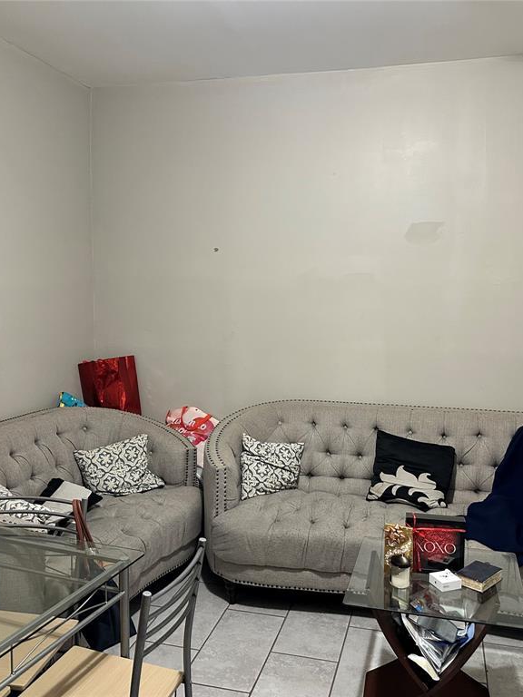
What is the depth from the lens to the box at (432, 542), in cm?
249.4
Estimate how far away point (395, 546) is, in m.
2.42
